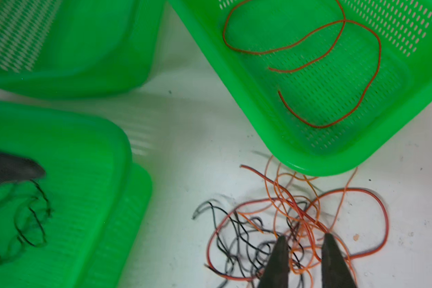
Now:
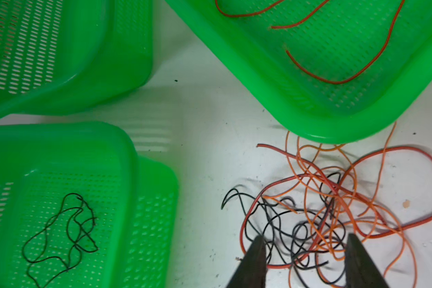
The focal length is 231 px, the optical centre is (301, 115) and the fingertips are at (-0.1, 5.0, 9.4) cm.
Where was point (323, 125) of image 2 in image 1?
[302, 158]
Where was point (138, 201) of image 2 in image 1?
[122, 200]
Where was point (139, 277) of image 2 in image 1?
[99, 277]
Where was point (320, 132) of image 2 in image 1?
[299, 163]
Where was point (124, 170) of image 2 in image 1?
[117, 169]
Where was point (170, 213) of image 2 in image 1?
[139, 216]
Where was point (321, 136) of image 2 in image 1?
[299, 167]
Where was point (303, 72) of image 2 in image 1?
[288, 111]
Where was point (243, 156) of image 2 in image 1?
[222, 173]
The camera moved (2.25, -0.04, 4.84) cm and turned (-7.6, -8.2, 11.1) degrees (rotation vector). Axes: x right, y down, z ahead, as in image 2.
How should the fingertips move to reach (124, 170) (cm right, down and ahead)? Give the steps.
Match in image 1: (117, 169)
Lens distortion: small
Corrected for the turn = (117, 169) rotated by (7.6, 8.2, -11.1) degrees = (179, 161)
Parallax in x = 179 - 124 = 55 px
Pixels from centre = 179 - 301 = -122 px
Depth = (focal length * move right - pixels from centre * move ahead) / parallax = (231 * 2.25 - (-122) * 4.84) / 55 = (519.75 - (-590.48)) / 55 = 1110.23 / 55 = 20.2 cm
Right of the camera: about -15.6 cm
Down from the camera: about 4.5 cm
Offset = (right, down, depth) - fingertips = (-15.6, 4.5, 20.2) - (-0.1, 5.0, 9.4) = (-15.5, -0.5, 10.8) cm
Between the fingers? no
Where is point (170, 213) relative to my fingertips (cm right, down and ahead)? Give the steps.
Match in image 1: (139, 216)
Lens distortion: small
Corrected for the turn = (139, 216) rotated by (7.6, 8.2, -11.1) degrees = (207, 198)
Parallax in x = 207 - 170 = 37 px
Pixels from centre = 207 - 301 = -94 px
Depth = (focal length * move right - pixels from centre * move ahead) / parallax = (231 * 2.25 - (-94) * 4.84) / 37 = (519.75 - (-454.96)) / 37 = 974.71 / 37 = 26.3 cm
Right of the camera: about -14.9 cm
Down from the camera: about 10.5 cm
Offset = (right, down, depth) - fingertips = (-14.9, 10.5, 26.3) - (-0.1, 5.0, 9.4) = (-14.8, 5.5, 16.9) cm
Between the fingers? no
